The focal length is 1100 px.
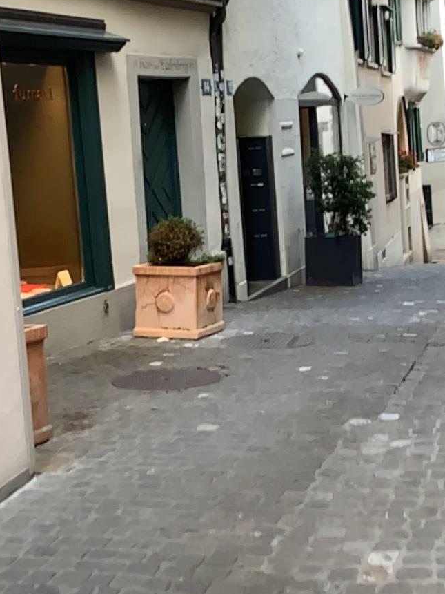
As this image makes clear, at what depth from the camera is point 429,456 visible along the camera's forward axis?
4675 millimetres

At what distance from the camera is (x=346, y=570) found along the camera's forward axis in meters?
3.52

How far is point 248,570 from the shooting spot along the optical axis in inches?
140

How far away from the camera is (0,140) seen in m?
4.45

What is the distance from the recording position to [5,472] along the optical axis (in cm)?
452

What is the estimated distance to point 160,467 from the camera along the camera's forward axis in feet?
15.5
